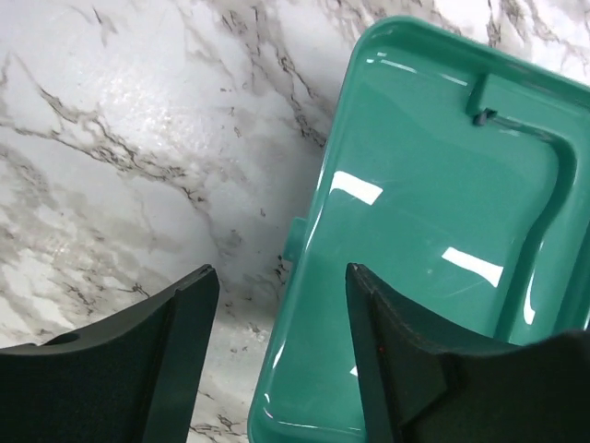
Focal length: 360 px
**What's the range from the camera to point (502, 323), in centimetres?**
The camera is 19.9 centimetres from point (502, 323).

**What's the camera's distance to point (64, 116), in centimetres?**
It's 19.1 centimetres away.

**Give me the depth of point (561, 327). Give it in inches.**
Point (561, 327) sits about 7.6 inches away.

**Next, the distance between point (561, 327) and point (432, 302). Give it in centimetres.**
The distance is about 7.2 centimetres.

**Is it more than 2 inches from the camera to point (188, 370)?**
yes

